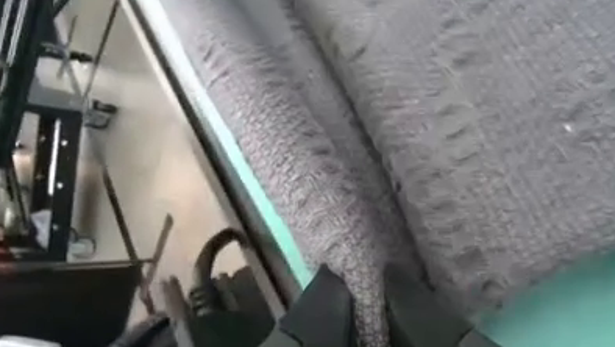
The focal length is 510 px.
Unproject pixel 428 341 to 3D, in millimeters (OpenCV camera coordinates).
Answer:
(17, 24, 69)

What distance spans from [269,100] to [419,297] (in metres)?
0.059

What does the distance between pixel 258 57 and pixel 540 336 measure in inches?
3.91

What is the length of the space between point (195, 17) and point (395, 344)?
98 mm

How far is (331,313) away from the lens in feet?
0.255

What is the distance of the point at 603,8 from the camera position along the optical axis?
0.117 m

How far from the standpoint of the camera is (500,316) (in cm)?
13.0

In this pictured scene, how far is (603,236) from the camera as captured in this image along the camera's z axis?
10.7 cm

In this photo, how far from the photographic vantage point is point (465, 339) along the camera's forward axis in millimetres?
69

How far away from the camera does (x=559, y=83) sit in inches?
4.68

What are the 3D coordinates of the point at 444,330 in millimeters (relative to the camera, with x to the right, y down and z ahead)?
(20, 23, 72)

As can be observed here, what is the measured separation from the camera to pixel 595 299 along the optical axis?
0.376 ft

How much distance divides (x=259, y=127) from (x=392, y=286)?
0.161ft

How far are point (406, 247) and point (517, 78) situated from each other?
5.1 cm

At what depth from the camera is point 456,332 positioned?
71mm

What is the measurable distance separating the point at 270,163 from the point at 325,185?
1.4cm

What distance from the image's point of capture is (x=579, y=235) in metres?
0.109

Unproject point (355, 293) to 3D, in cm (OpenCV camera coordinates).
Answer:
(0.9, 2.2, 9.2)
